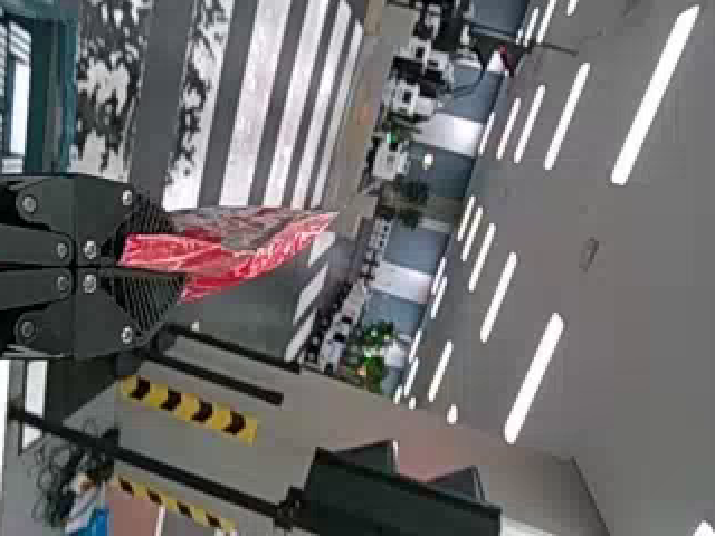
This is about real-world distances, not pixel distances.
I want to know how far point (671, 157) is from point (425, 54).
The distance is about 6262 mm.
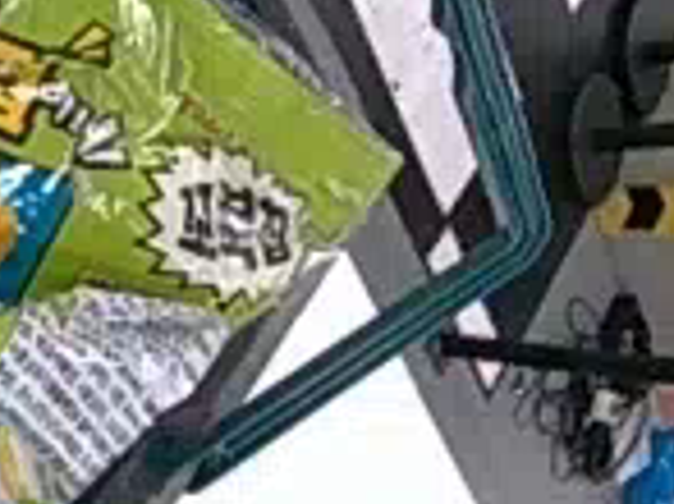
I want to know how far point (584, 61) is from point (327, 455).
The distance is about 2192 mm.
